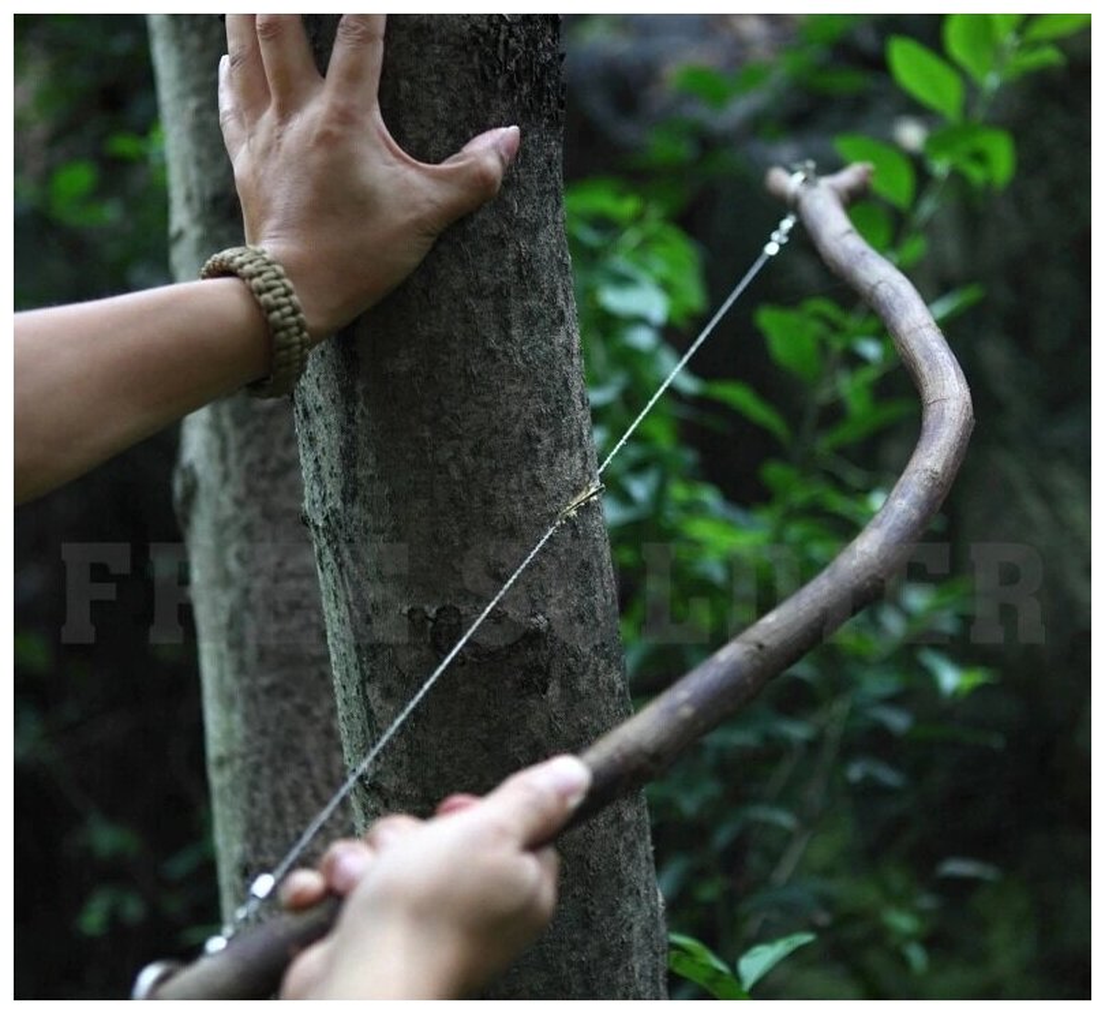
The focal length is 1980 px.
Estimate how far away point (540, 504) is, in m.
1.046
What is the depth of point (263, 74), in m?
1.064
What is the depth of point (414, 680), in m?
1.044
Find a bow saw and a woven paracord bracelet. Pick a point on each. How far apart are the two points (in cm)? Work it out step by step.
Bow saw: at (755, 643), depth: about 93.5 cm
Woven paracord bracelet: at (274, 311), depth: about 99.7 cm
Offset across the image: about 28.7 cm
Depth offset = 99.7 - 93.5 = 6.2 cm
Total distance = sqrt(offset across the image^2 + depth offset^2) = sqrt(28.7^2 + 6.2^2) = 29.4 cm
